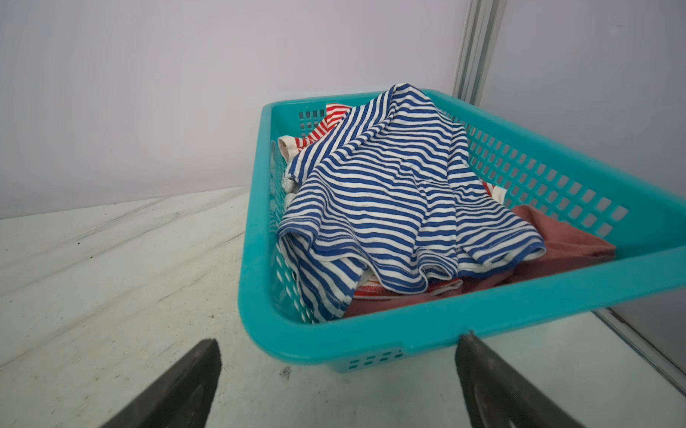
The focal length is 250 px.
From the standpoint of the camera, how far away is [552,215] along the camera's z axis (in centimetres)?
22.6

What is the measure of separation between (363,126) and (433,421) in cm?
25.5

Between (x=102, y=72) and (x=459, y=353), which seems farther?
(x=102, y=72)

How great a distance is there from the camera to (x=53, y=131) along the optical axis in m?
0.322

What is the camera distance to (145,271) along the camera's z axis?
25.9cm

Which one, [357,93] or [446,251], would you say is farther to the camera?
[357,93]

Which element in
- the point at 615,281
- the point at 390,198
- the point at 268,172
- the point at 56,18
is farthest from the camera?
the point at 56,18

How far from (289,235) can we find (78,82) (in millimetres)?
365

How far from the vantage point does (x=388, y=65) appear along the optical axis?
0.387m

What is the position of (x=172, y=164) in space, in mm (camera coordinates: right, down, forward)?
(-268, -73, 383)

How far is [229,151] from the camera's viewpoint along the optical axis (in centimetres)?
39.5

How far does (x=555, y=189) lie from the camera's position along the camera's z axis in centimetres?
22.3

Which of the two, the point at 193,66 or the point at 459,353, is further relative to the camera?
the point at 193,66

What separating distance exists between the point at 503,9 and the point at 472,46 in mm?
50

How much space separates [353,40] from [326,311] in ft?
1.140

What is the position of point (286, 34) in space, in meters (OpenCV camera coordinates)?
(-0.076, -0.224, 0.328)

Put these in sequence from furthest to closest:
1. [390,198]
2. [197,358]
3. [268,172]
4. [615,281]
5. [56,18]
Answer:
[56,18] → [390,198] → [268,172] → [615,281] → [197,358]

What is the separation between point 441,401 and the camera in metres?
0.173

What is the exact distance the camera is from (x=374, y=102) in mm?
314

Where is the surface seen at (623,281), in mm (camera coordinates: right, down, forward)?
(130, 29, 122)

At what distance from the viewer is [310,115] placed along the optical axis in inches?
14.60

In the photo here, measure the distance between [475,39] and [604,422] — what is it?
0.421 metres

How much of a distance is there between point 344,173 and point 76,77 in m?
0.359
